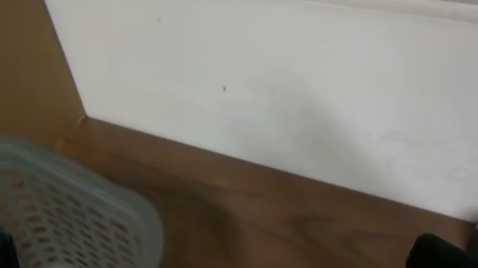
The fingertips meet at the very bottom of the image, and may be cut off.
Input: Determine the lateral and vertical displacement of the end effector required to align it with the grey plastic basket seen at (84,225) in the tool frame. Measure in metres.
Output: left by 0.154; down by 0.276
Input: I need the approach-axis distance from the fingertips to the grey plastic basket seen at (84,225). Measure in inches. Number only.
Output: 12.6
